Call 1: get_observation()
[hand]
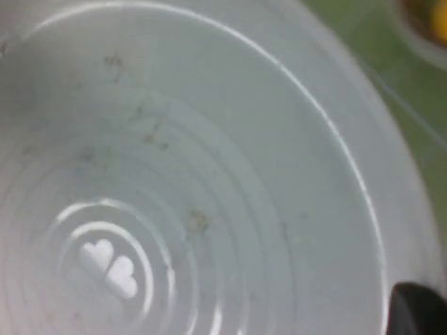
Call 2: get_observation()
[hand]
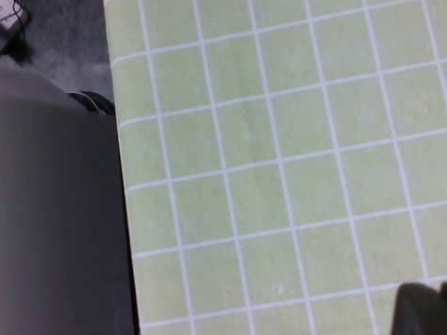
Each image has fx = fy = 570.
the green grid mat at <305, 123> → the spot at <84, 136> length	0.438 m
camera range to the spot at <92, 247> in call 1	0.182 m
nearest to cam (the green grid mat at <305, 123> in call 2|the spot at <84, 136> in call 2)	The green grid mat at <305, 123> in call 2
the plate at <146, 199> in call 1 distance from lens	0.179 m
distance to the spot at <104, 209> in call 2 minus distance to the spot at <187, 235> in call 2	0.368 m
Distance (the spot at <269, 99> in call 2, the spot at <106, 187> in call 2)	0.432 m
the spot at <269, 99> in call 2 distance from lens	0.409 m
